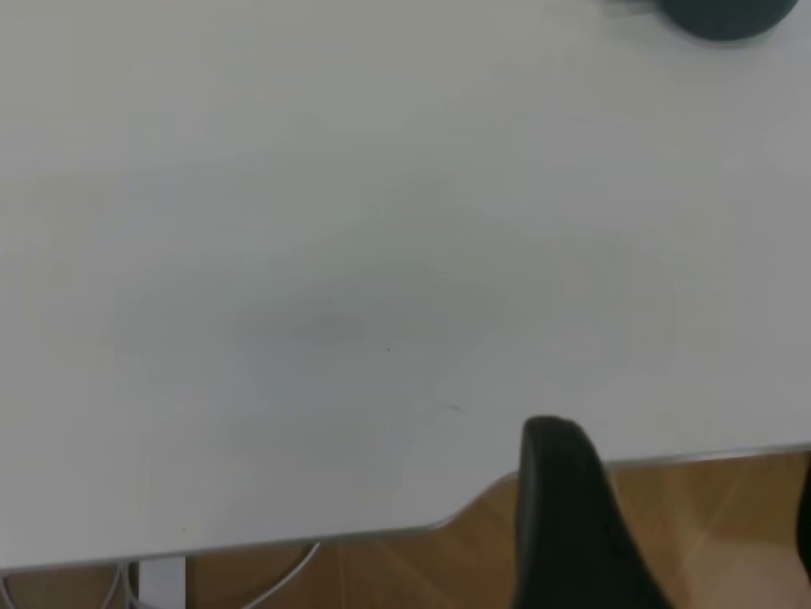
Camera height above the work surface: 455 millimeters
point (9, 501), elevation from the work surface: 0 millimeters
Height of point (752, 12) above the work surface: 33 millimeters
